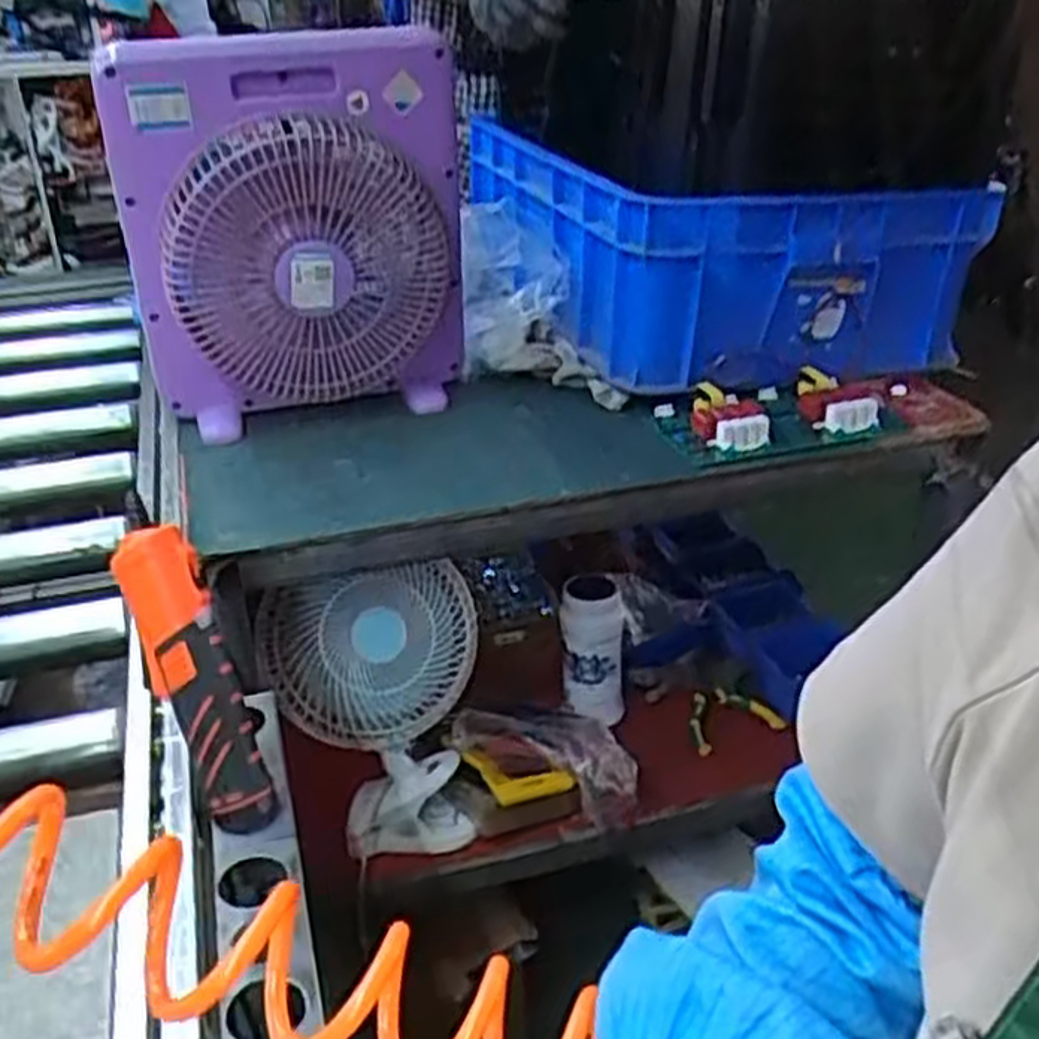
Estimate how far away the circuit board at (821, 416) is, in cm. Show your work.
Opposite edges: (660, 433), (963, 399)
True size ≈ 30.7 cm
Apparent size = √((963 - 660)² + (433 - 399)²) = 305 px
Focal length ≈ 1050 px
Distance = focal length · true size / apparent size = 1050 · 30.7 / 305 = 105.7 cm
